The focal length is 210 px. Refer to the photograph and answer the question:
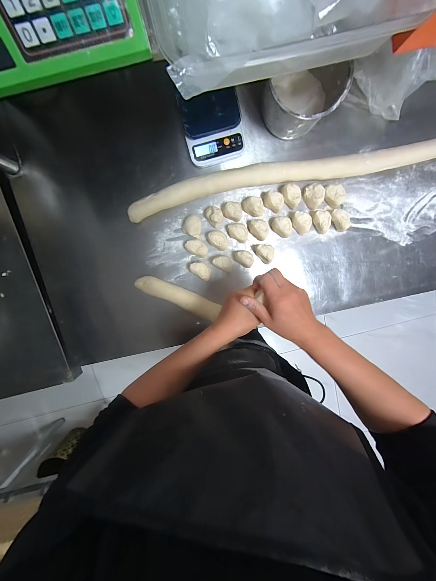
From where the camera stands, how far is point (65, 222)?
587mm

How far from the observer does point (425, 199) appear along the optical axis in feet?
1.80

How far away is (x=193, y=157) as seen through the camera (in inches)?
19.47

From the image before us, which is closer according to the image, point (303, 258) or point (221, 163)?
point (221, 163)

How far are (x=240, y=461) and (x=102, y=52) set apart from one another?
44.7cm

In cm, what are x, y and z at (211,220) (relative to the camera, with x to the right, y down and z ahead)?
(-1.7, -17.1, 51.2)

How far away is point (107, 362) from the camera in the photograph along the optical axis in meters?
1.41

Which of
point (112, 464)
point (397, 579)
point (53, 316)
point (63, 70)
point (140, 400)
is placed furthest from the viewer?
point (53, 316)

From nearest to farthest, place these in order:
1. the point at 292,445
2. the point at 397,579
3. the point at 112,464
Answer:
the point at 397,579 < the point at 112,464 < the point at 292,445

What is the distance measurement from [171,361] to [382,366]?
82.92 inches

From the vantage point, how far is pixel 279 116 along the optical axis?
17.17 inches

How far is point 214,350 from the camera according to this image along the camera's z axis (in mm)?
372

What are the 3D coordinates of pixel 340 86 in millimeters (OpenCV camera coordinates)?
(246, -410, 421)

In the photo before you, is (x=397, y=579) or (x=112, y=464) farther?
(x=112, y=464)

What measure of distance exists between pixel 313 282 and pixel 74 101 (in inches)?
28.87

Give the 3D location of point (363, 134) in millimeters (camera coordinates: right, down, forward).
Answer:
(364, -389, 524)

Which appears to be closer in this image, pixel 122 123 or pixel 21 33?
pixel 21 33

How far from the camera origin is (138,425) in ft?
0.78

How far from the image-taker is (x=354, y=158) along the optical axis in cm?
49.9

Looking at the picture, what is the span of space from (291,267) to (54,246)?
65.0cm

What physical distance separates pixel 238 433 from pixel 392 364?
2.13 m

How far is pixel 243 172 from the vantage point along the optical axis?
495mm

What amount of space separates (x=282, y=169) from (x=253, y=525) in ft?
1.87
